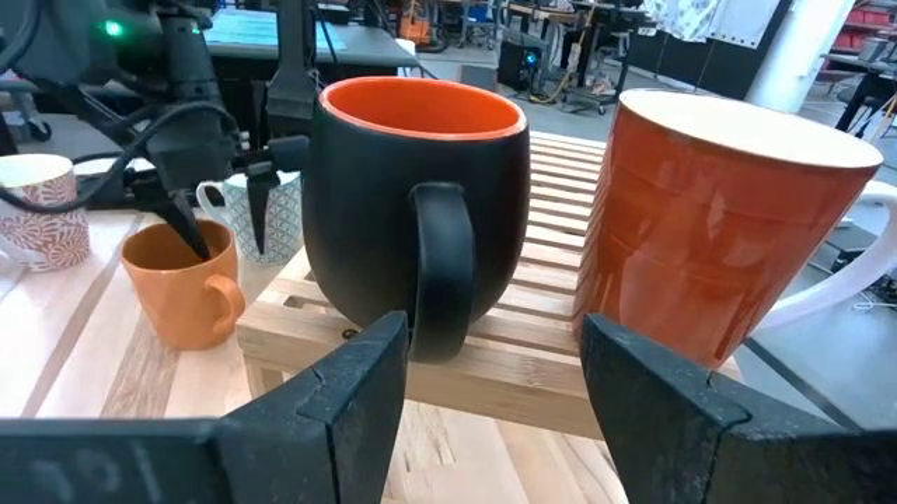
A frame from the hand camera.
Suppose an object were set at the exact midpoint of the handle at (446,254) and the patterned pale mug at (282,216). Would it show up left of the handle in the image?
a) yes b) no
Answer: a)
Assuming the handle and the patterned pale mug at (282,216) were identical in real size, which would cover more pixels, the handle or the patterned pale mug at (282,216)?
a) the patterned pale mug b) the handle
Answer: b)
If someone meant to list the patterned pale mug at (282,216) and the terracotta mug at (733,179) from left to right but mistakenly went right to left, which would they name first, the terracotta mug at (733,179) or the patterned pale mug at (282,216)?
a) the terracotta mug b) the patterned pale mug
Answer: a)
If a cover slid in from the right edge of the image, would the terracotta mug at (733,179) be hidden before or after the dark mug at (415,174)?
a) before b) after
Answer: a)
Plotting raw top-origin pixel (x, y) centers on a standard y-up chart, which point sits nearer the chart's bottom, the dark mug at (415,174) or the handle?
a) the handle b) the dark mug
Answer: b)
